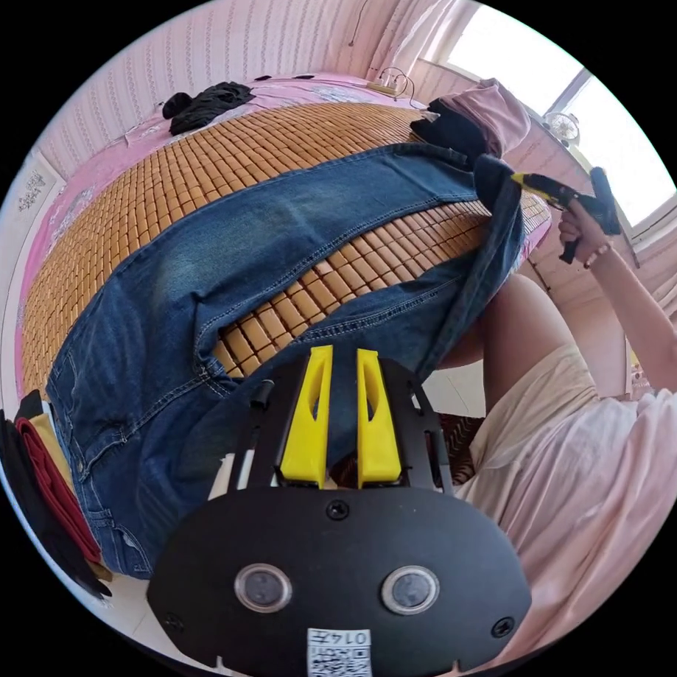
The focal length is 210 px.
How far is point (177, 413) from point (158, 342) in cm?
9.4

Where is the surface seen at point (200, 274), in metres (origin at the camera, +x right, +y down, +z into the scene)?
(-0.197, -0.092, 0.252)

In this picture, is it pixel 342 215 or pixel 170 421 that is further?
pixel 342 215

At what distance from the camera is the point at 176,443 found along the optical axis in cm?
18.4

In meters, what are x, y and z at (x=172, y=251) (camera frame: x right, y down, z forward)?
(-0.257, -0.137, 0.247)

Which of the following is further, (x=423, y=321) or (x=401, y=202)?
(x=401, y=202)

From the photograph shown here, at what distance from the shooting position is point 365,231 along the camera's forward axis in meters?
0.323

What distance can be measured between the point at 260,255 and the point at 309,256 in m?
0.072

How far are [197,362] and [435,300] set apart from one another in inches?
12.81

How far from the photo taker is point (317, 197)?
331 mm

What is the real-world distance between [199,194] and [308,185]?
0.226m

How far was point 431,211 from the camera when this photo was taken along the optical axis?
377 millimetres

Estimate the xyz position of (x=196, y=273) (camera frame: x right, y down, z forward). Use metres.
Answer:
(-0.203, -0.094, 0.250)

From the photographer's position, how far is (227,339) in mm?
247

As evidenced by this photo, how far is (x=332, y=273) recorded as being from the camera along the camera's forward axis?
296mm

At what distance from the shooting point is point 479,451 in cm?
26.3

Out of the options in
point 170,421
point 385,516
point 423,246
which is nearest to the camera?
point 385,516

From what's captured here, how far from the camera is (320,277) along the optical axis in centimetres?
29.3

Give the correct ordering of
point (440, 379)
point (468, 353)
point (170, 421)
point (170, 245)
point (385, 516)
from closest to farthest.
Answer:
point (385, 516)
point (170, 421)
point (170, 245)
point (468, 353)
point (440, 379)

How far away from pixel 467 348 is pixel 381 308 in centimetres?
41.1

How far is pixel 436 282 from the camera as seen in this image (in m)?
0.290

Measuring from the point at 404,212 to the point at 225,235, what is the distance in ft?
1.073

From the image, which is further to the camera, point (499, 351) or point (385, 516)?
point (499, 351)
